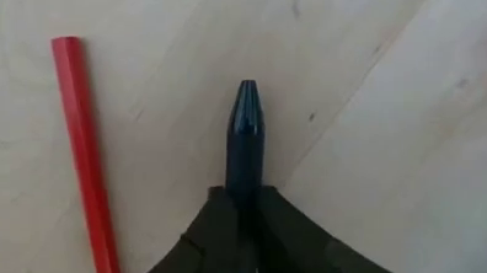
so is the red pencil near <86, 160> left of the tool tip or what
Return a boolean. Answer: True
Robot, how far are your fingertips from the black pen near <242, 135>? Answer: 22 mm
